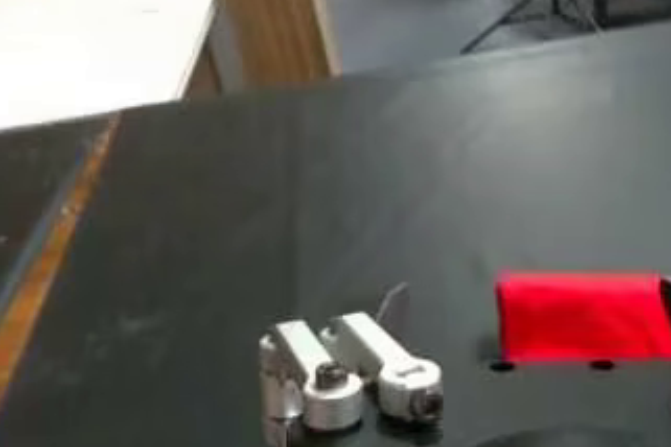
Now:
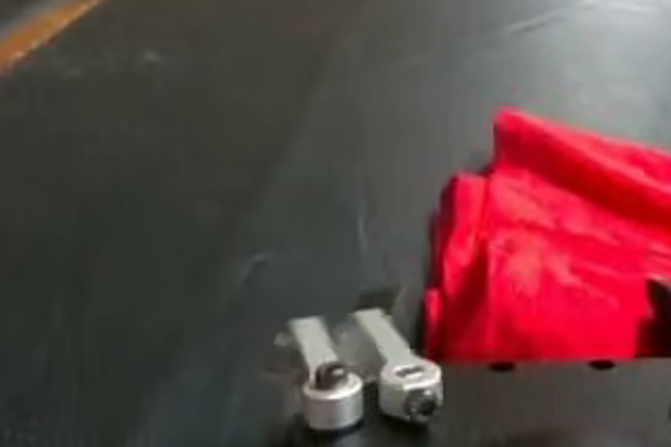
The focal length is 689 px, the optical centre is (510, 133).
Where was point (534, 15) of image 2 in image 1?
[463, 123]
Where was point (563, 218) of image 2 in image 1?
hidden
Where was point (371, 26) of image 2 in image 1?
[320, 198]
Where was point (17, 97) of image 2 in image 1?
[26, 424]
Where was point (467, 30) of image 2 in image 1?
[408, 168]
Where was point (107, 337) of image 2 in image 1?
out of view
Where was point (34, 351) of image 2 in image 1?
out of view
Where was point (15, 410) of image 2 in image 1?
out of view
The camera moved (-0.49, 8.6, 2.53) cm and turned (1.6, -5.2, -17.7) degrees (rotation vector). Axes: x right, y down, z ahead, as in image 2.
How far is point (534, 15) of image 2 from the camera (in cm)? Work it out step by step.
In image 1: (463, 123)
Lens distortion: small
With the camera's turn undone = (463, 123) rotated by (-1.6, 5.2, 17.7) degrees = (527, 138)
Shift in y = 138 - 15 = 123 px
Pixels from centre = 138 - 133 = 5 px
Depth = (focal length * move down - pixels from centre * move ahead) / shift = (689 * 8.6 - 5 * 2.53) / 123 = (5925.4 - 12.65) / 123 = 5912.75 / 123 = 48.1 cm
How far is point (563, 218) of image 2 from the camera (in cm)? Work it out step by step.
In image 1: hidden, so can't triangulate
Estimated depth: about 26.1 cm
